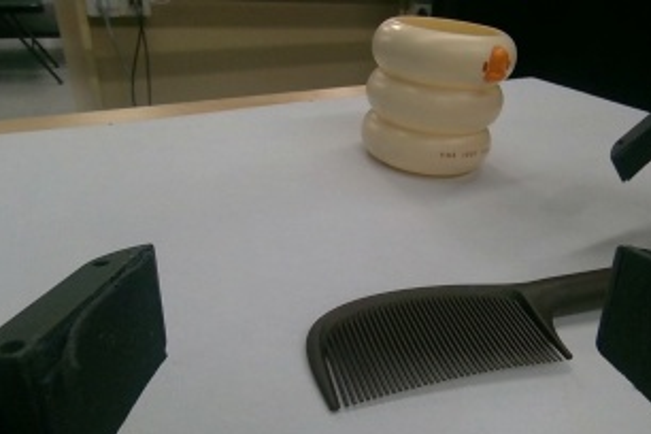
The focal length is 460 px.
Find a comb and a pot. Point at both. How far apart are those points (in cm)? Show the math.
Comb: pixel (439, 339), depth ≈ 19.8 cm
Pot: pixel (439, 94), depth ≈ 31.5 cm
Difference across the image ≈ 14.8 cm
Depth difference = 31.5 - 19.8 = 11.7 cm
Straight-line distance = √(difference across the image² + depth difference²) = √(14.8² + 11.7²) = 18.9 cm
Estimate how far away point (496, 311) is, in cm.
21.1
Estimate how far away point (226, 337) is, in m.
0.196
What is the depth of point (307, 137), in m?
0.403
